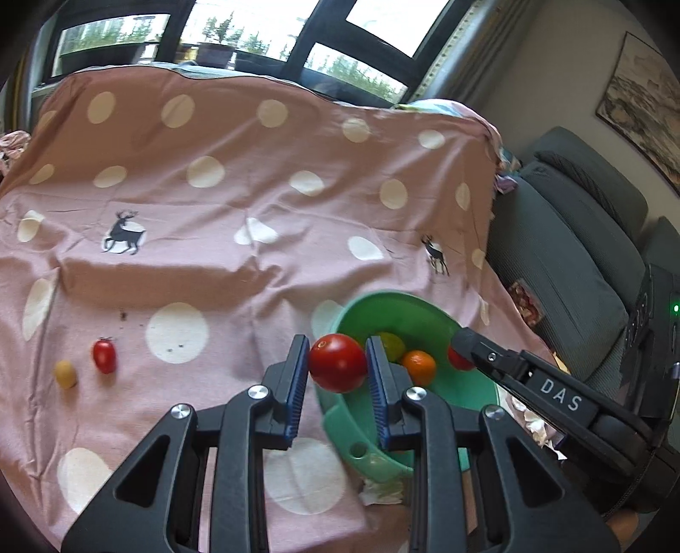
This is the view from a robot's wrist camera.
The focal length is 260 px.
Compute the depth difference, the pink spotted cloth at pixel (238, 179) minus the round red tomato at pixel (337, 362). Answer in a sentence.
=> The pink spotted cloth at pixel (238, 179) sits deeper in the scene than the round red tomato at pixel (337, 362), by 29.0cm.
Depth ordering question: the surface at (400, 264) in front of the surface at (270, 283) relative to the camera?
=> No.
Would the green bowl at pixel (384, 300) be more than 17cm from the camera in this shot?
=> Yes.
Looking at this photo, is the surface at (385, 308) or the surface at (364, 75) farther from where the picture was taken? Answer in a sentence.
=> For the surface at (385, 308) versus the surface at (364, 75), the deeper object is the surface at (364, 75).
